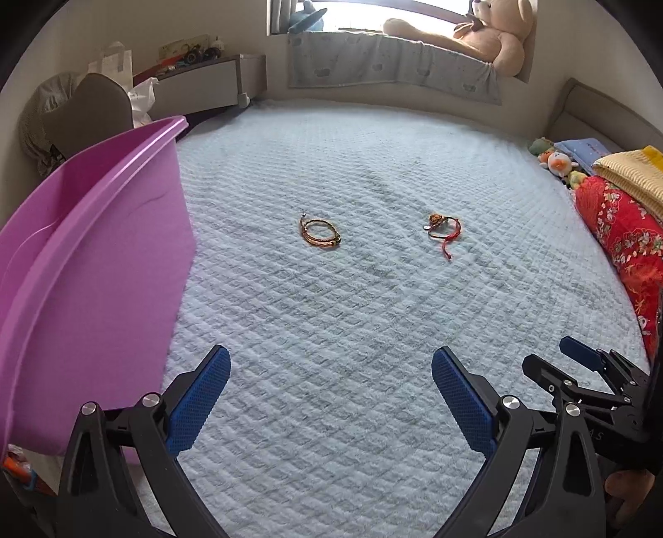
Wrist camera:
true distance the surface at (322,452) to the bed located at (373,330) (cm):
13.3
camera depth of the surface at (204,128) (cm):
70.9
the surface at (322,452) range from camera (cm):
17.6
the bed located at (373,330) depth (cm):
25.7
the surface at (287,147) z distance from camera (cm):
57.1
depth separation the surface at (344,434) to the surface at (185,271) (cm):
9.7
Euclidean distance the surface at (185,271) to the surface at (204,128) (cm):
72.3
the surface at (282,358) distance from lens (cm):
23.2
